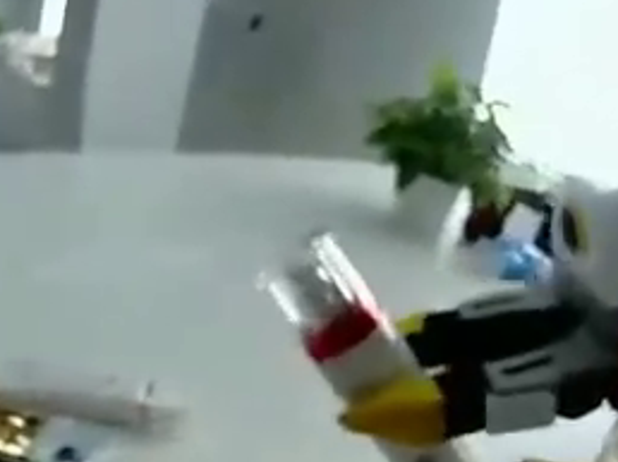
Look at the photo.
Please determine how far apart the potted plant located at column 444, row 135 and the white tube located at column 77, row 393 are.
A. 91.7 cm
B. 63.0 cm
A. 91.7 cm
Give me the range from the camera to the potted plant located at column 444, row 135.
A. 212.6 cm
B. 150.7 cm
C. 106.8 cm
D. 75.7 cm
C. 106.8 cm
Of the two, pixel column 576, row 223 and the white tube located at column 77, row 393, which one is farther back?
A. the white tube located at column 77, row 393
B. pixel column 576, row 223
A. the white tube located at column 77, row 393
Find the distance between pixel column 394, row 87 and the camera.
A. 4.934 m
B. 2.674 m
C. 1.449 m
B. 2.674 m
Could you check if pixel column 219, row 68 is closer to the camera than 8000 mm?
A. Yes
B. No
A. Yes
